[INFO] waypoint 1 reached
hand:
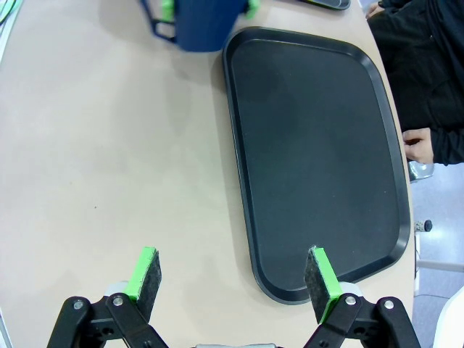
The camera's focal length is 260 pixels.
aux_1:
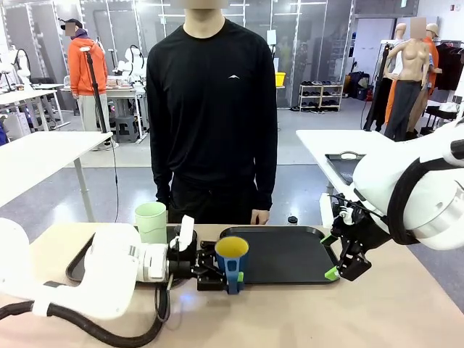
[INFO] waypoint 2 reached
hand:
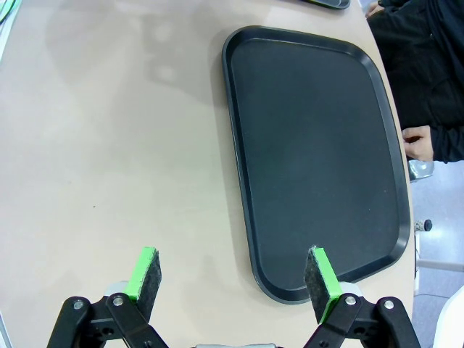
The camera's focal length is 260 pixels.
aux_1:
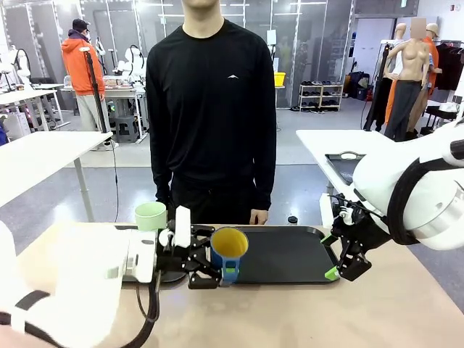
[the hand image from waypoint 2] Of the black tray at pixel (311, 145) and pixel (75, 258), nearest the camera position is pixel (75, 258).
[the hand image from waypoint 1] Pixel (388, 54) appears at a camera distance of 46.5 centimeters.
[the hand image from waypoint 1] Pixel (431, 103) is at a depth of 41.0 centimeters.
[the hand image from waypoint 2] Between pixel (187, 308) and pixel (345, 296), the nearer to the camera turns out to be pixel (345, 296).
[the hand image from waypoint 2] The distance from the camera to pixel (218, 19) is 30.4 centimeters.
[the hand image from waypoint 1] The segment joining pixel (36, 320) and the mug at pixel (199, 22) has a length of 35.4 centimeters.
